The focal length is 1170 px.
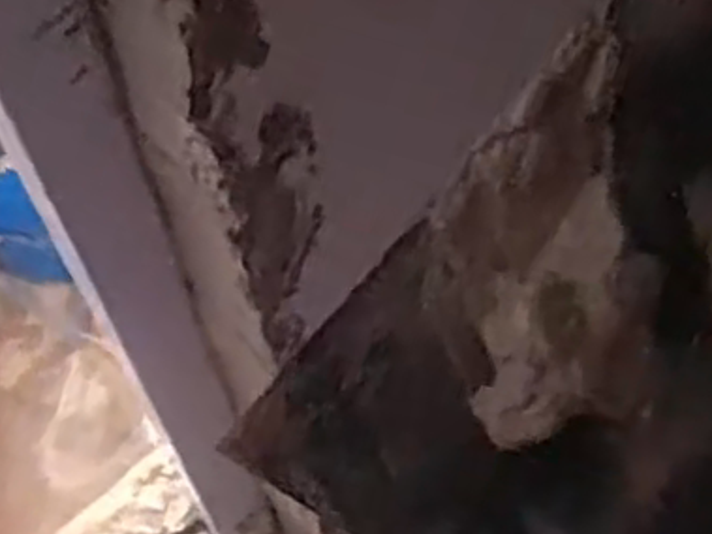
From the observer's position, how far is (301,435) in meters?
0.250

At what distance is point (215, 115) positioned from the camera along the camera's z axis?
345 mm

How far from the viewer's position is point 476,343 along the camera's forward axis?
252mm

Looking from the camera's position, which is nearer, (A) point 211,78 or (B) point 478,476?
(B) point 478,476

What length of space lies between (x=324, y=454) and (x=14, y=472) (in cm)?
93.0

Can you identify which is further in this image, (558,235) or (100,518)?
(100,518)

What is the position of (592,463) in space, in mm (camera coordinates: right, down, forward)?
(52, 43, 258)

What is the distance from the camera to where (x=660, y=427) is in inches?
10.15

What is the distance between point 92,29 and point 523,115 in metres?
0.180

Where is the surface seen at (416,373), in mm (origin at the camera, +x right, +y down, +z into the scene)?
(13, 23, 252)

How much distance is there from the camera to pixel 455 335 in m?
0.252

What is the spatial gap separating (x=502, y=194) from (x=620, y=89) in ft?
0.116

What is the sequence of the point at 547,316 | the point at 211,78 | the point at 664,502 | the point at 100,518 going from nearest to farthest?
the point at 547,316 < the point at 664,502 < the point at 211,78 < the point at 100,518

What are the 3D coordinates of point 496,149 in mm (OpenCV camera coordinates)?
(30, -25, 253)

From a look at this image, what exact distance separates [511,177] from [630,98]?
0.105 feet

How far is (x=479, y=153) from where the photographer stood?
0.829ft

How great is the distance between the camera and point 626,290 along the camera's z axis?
0.795ft

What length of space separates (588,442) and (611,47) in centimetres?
8.6

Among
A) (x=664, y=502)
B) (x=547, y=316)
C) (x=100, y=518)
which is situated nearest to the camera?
(x=547, y=316)

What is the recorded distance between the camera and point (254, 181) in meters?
0.390

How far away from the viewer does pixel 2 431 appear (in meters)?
1.140

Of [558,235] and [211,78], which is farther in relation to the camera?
[211,78]
